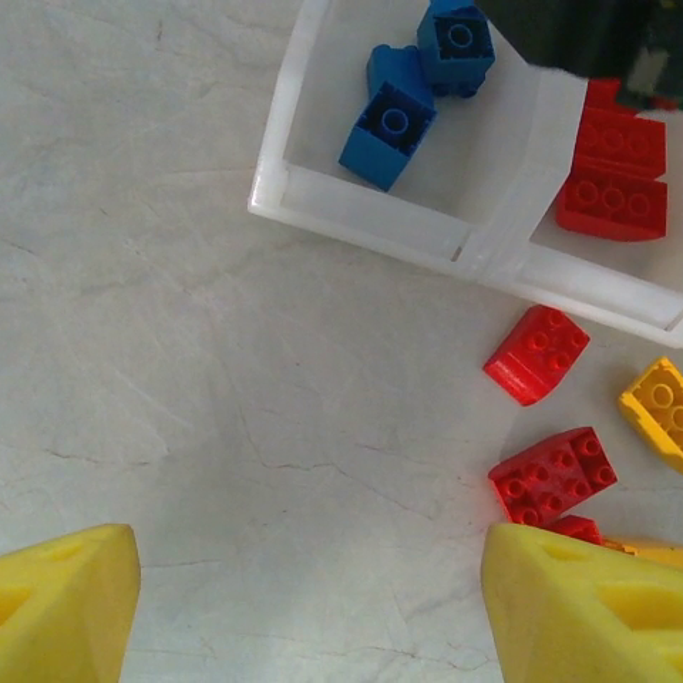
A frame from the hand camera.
> Which way, right or left, should the yellow brick at column 660, row 404 be shifted to be centred horizontally in the image?
Left.
> Which way must the yellow brick at column 660, row 404 move to reach the blue brick at column 454, row 36, left or right?
Left.
> Is the blue brick at column 454, row 36 down or up from the yellow brick at column 660, row 404, going by the image?
Up.
